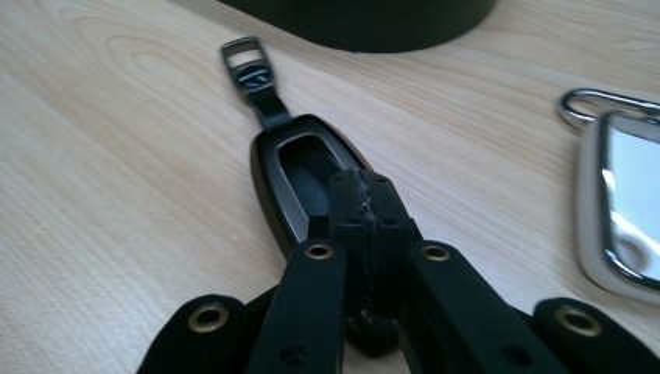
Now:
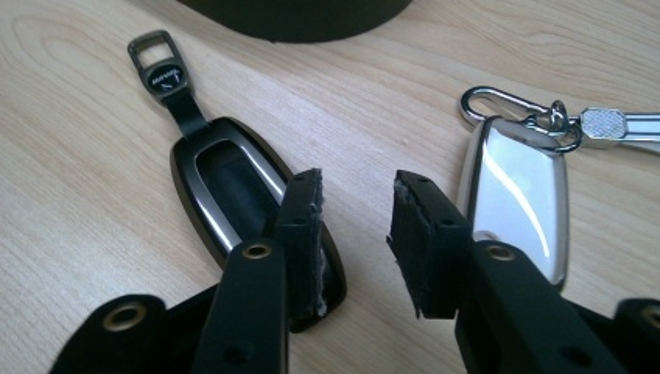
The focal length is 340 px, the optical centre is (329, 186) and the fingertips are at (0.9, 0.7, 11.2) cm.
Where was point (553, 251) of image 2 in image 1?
out of view
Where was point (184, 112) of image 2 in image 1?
[268, 108]
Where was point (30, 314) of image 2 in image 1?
[108, 317]
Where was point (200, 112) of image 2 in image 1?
[285, 108]
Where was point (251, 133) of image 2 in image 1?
[336, 131]
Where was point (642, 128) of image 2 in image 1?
out of view
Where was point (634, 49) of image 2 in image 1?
out of view
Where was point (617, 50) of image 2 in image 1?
out of view
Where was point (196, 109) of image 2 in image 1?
[281, 105]
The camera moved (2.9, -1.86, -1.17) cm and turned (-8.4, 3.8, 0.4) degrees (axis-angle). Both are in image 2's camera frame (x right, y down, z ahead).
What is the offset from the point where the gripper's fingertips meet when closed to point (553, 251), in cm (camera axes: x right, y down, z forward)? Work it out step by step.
In image 1: out of view, so can't triangulate
Depth by eye ≈ 12.3 cm
Right of the camera = (x - centre x) * depth / focal length = (553 - 329) * 12.3 / 340 = 8.1 cm
Down from the camera = (y - centre y) * depth / focal length = (251 - 186) * 12.3 / 340 = 2.4 cm
Offset = (right, down, depth) - fingertips = (8.1, 2.4, 12.3) - (0.9, 0.7, 11.2) = (7.2, 1.7, 1.1) cm
Between the fingers? no
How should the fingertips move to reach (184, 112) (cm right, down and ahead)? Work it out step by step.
In image 1: (268, 108)
Lens distortion: small
With the camera's turn undone = (268, 108) rotated by (8.4, -3.8, -0.4) degrees = (240, 52)
Disparity in y = 52 - 112 = -60 px
Pixels from centre = 52 - 186 = -134 px
Depth = (focal length * move down - pixels from centre * move ahead) / disparity = (340 * (-1.86) - (-134) * (-1.17)) / (-60) = (-632.4 - 156.78) / (-60) = -789.18 / (-60) = 13.2 cm
Right of the camera = (x - centre x) * depth / focal length = (184 - 329) * 13.2 / 340 = -5.6 cm
Down from the camera = (y - centre y) * depth / focal length = (112 - 186) * 13.2 / 340 = -2.9 cm
Offset = (right, down, depth) - fingertips = (-5.6, -2.9, 13.2) - (0.9, 0.7, 11.2) = (-6.5, -3.6, 2.0) cm
Between the fingers? no
